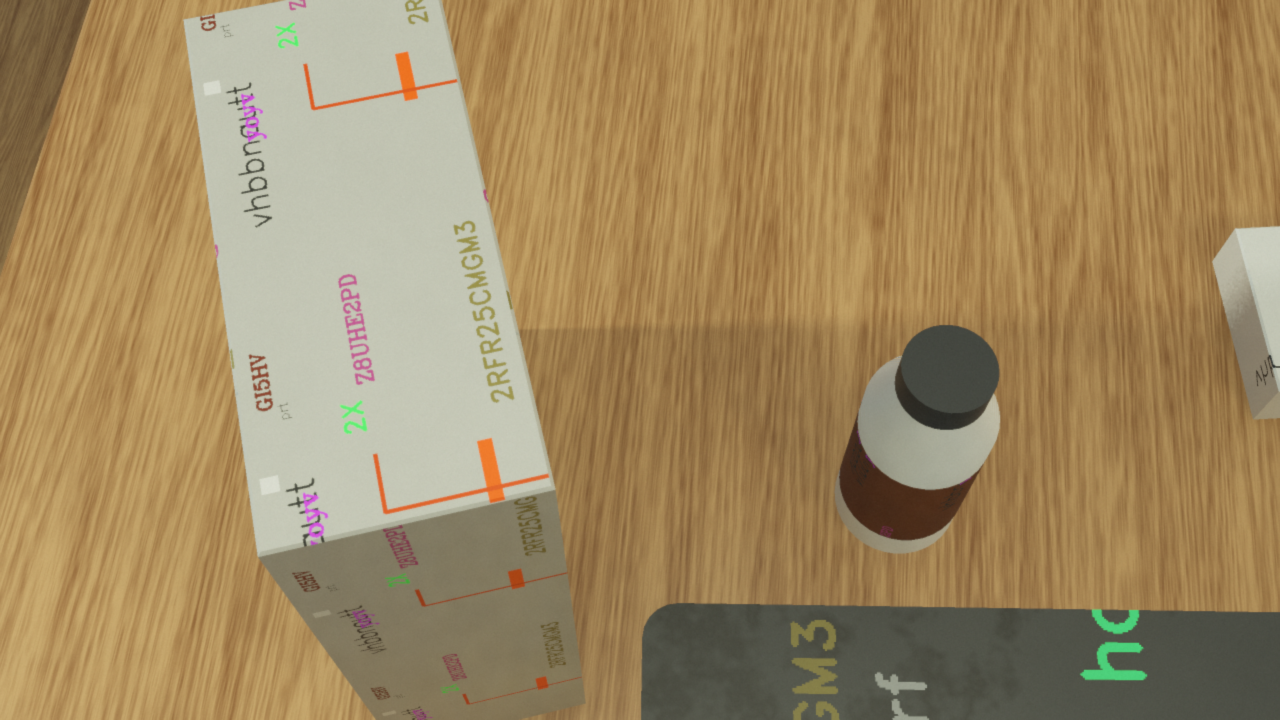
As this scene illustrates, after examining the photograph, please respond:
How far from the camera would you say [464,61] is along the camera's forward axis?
2.115 feet

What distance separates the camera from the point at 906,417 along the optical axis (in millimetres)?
470

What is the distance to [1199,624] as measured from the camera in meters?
0.537

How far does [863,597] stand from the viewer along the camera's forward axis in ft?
1.777

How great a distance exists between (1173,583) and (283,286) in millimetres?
349

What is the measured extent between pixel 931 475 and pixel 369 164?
21.1cm

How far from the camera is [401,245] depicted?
1.187 ft

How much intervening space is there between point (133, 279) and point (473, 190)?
0.281 m

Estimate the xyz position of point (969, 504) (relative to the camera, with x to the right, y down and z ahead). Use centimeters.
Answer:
(12.2, 5.4, 55.7)

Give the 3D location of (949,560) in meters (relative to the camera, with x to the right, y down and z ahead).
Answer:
(0.113, 0.073, 0.548)

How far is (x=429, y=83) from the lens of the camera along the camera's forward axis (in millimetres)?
383

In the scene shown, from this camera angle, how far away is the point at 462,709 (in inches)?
19.30

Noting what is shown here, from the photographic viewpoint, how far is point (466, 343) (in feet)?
1.150

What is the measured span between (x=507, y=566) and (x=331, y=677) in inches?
7.19

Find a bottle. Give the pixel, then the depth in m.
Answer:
(919, 440), 0.471 m

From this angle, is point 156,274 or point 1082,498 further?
point 156,274

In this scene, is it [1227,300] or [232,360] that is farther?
[1227,300]

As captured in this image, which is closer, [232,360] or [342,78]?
[232,360]
